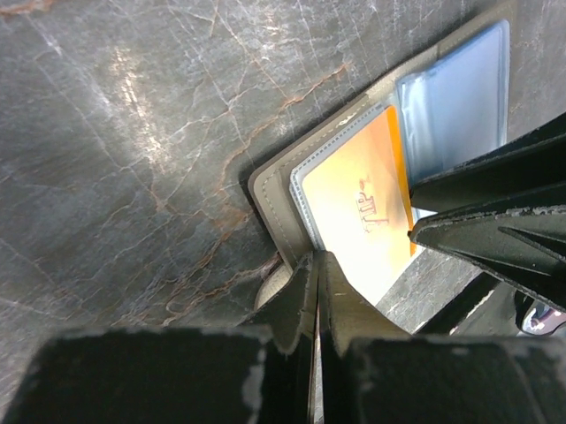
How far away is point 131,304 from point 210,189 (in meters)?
0.041

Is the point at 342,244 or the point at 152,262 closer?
the point at 152,262

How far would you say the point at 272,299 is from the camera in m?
0.098

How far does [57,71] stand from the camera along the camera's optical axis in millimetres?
89

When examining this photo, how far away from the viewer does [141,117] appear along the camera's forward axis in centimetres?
10.2

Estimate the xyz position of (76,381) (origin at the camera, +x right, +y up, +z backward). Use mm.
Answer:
(-17, -14, -33)

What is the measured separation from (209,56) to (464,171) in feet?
0.386

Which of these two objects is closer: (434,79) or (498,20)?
(434,79)

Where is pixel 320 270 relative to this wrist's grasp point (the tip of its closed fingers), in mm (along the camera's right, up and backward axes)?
(-2, 0, 26)

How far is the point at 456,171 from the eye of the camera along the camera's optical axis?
0.539 feet

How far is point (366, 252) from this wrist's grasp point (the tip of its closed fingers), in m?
0.033

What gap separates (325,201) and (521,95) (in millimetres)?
173

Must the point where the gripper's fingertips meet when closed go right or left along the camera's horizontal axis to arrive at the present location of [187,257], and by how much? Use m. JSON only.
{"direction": "left", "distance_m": 0.044}

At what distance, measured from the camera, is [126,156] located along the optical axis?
4.06 inches

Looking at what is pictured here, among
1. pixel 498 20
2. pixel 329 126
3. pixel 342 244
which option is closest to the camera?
pixel 329 126

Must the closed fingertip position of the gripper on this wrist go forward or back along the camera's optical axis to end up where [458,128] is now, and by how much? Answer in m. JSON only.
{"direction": "forward", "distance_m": 0.040}

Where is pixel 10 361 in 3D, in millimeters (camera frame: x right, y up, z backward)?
(-68, -38, -103)

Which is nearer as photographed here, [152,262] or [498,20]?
[152,262]

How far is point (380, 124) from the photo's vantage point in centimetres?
15.2

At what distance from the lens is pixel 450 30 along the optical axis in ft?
0.541

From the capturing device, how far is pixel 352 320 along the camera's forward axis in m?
0.082

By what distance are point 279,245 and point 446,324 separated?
0.201 m

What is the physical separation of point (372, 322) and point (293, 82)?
0.082m

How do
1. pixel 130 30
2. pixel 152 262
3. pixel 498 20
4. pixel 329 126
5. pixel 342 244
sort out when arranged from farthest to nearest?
pixel 498 20, pixel 342 244, pixel 329 126, pixel 152 262, pixel 130 30

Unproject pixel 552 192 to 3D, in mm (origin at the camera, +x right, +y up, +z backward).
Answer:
(100, 7, -131)

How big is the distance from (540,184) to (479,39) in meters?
0.077

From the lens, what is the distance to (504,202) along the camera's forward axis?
5.55 inches
